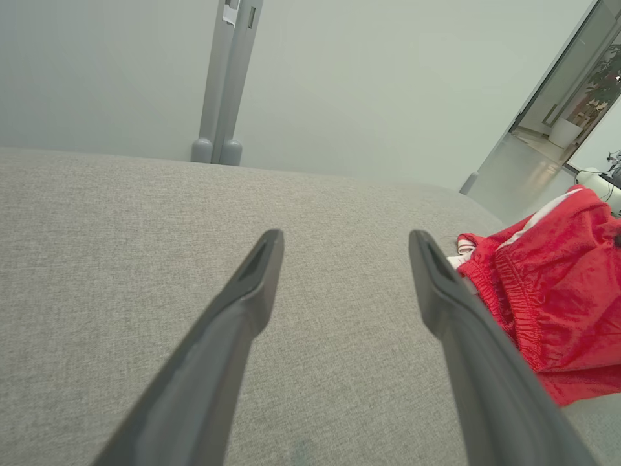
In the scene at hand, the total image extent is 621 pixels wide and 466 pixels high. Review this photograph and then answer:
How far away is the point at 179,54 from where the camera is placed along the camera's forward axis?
20.49 inches

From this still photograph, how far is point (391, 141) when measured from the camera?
827mm

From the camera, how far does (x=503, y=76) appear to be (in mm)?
831

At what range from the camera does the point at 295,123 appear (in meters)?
0.69

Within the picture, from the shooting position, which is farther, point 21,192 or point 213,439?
point 21,192

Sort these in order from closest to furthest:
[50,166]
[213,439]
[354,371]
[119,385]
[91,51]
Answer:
[213,439]
[119,385]
[354,371]
[50,166]
[91,51]

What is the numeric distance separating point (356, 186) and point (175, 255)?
10.53 inches

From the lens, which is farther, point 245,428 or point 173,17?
point 173,17

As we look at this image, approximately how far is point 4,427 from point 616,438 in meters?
0.41

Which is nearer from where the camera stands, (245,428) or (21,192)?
(245,428)

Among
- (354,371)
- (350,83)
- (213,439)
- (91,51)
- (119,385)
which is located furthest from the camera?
(350,83)

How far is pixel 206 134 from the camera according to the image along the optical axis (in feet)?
2.06

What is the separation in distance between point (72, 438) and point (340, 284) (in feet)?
0.61

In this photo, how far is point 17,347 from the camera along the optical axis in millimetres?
157

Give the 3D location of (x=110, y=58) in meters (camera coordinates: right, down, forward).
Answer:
(-0.312, -0.273, 0.493)

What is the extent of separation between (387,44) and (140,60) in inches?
18.79

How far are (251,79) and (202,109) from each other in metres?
0.11

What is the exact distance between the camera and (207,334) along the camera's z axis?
0.07 meters

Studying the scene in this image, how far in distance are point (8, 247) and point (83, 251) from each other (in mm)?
39

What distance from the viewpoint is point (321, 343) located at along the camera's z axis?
0.22m

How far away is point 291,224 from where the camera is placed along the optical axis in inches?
11.99

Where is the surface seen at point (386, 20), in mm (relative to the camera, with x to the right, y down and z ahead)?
(155, -435, 606)

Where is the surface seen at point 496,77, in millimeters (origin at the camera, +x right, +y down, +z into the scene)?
(529, -442, 825)
